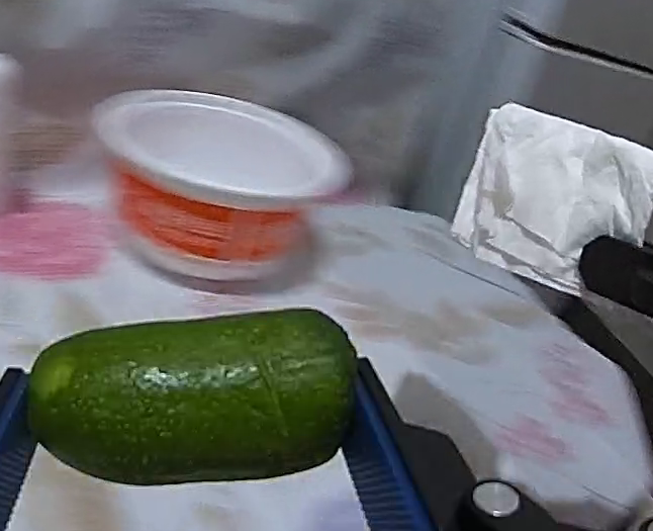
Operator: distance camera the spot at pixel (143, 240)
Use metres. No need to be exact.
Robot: Approximately 0.34 metres
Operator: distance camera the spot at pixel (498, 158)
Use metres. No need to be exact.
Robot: Approximately 0.21 metres
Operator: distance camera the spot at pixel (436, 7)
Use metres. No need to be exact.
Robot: Approximately 0.48 metres
